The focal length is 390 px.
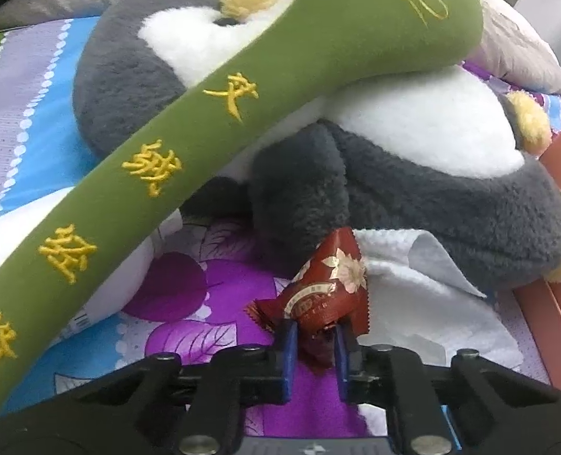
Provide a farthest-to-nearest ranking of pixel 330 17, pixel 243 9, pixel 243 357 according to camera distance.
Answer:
pixel 243 9 > pixel 330 17 > pixel 243 357

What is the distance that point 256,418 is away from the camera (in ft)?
0.526

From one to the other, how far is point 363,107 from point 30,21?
0.315 metres

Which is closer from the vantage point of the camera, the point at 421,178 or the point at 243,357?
the point at 243,357

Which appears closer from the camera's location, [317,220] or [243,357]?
[243,357]

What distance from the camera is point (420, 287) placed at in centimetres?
16.6

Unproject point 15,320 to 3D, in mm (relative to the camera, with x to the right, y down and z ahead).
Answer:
(-83, 28, 99)

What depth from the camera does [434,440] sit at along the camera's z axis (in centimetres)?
5.7

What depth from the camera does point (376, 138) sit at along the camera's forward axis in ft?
0.569

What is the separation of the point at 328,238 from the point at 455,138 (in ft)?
0.261

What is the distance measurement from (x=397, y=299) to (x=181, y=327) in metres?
0.100

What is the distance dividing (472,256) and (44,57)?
0.331 m

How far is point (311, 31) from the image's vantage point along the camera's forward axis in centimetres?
14.9

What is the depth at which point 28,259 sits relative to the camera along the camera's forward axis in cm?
10.4

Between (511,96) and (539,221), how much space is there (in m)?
0.141

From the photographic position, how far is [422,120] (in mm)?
174

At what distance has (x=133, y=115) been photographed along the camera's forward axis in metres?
0.158

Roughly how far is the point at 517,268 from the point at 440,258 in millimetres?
46

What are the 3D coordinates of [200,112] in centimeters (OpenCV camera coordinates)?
(-2.7, -3.9, 12.8)

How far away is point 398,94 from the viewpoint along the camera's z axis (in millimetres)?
177

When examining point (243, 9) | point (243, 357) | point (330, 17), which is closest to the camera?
point (243, 357)

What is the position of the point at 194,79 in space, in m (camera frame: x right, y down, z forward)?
(-0.036, -0.060, 0.150)

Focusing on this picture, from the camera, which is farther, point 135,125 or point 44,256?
point 135,125
